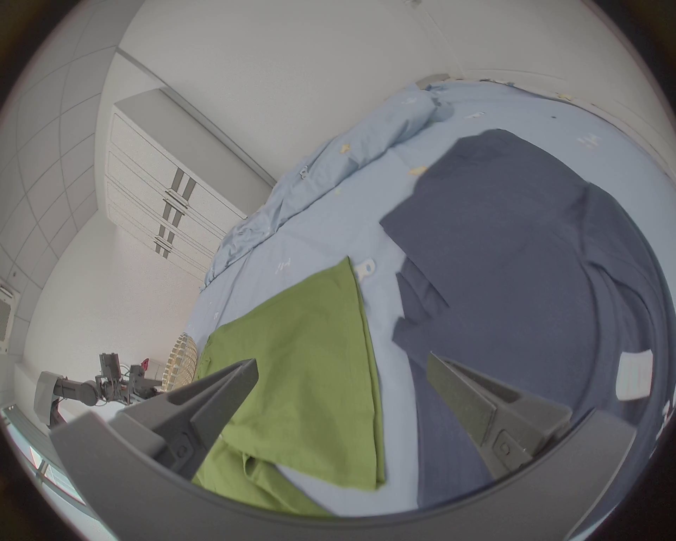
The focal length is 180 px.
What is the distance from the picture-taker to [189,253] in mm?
1655

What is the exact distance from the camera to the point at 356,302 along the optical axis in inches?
8.31

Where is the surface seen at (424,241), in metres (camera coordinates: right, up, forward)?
(0.098, 0.033, 0.191)

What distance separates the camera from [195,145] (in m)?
1.006

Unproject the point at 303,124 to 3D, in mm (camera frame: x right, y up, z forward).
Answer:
(-256, 1119, 1150)

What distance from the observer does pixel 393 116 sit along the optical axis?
37.5cm

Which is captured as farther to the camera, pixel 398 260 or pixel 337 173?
pixel 337 173

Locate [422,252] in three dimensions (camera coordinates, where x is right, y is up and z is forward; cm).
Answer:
(9.2, 2.0, 18.6)

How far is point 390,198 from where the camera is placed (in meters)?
0.283

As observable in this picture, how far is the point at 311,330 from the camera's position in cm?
22.6

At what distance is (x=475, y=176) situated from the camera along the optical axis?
181 mm

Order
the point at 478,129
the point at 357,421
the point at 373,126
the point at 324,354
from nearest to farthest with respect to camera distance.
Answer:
the point at 357,421, the point at 324,354, the point at 478,129, the point at 373,126

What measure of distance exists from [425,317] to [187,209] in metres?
1.770

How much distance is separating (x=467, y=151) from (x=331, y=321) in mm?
298

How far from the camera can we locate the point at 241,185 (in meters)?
1.293

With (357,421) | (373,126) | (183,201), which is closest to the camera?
(357,421)

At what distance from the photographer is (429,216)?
203 mm

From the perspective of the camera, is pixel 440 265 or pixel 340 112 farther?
pixel 340 112

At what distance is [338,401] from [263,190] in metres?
1.711

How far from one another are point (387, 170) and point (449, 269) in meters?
0.287

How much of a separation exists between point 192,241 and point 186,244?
5.21 inches

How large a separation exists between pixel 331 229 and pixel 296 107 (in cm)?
135.1
